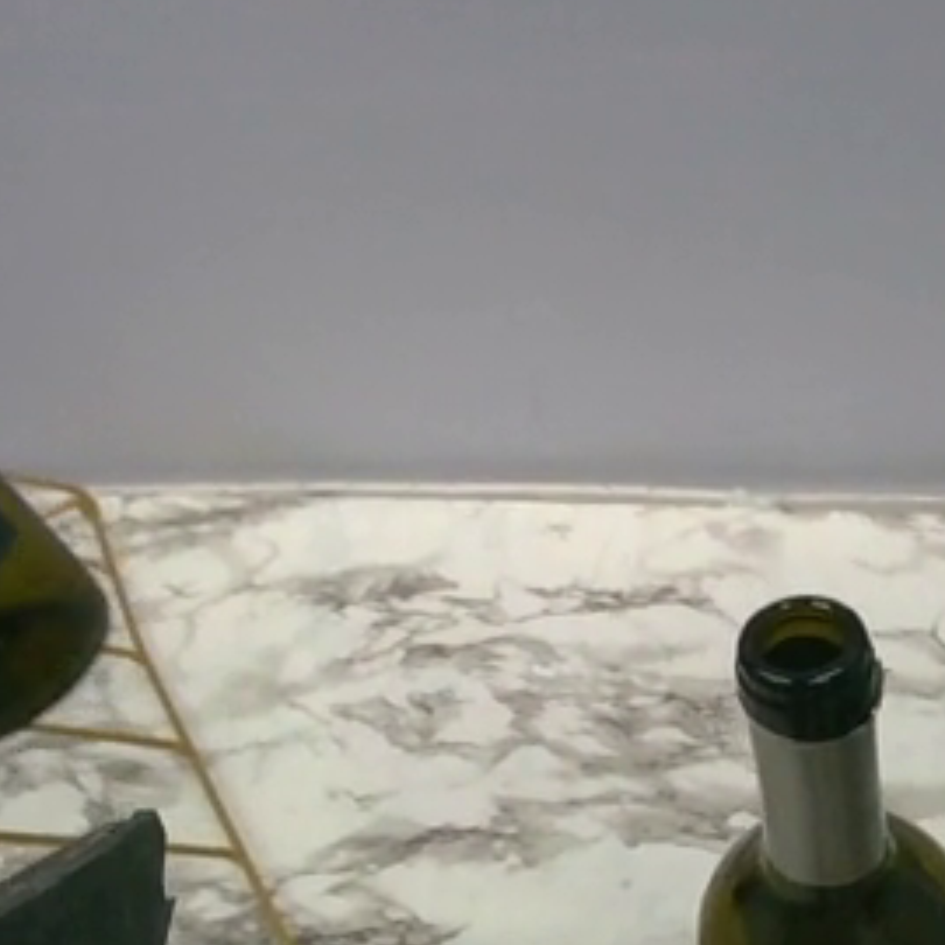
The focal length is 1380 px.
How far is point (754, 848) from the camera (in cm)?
34.6
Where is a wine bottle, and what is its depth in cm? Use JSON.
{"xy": [834, 918], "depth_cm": 32.4}
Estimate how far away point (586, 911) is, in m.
0.60
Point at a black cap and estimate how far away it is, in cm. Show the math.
Pixel: (810, 680)
Opposite edges: (736, 668), (880, 668)
Size in pixels = 880 - 736 = 144 px
Physical size ≈ 2.9 cm
Depth = focal length × physical size / size in pixels = 1380 × 2.9 / 144 = 27.8 cm
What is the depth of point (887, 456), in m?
0.74
